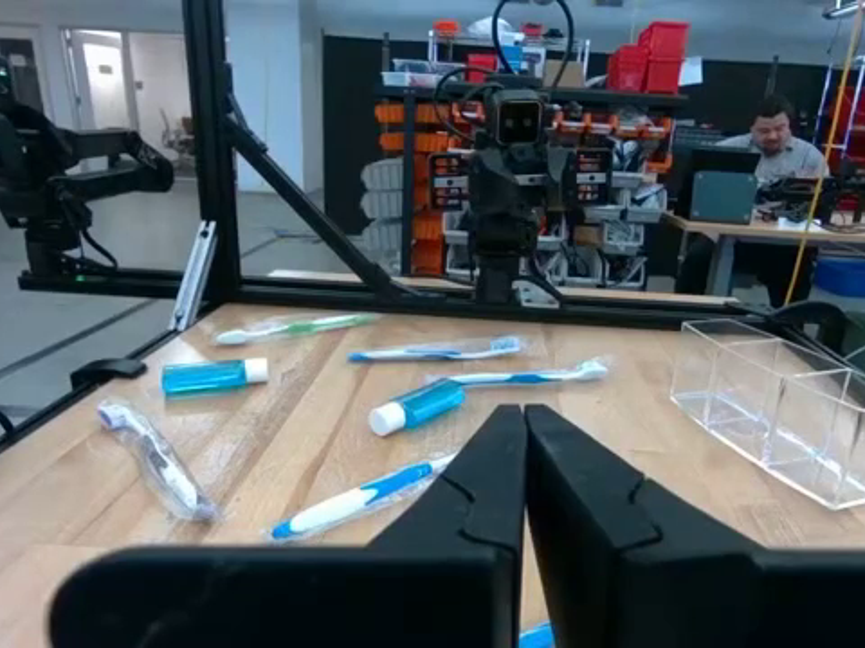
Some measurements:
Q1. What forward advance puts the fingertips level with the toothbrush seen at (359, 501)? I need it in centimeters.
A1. 21.5 cm

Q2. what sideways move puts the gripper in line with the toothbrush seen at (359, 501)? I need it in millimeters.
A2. left 78 mm

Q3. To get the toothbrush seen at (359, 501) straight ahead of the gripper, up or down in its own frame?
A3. down

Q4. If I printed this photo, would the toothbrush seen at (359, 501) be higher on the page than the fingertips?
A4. no

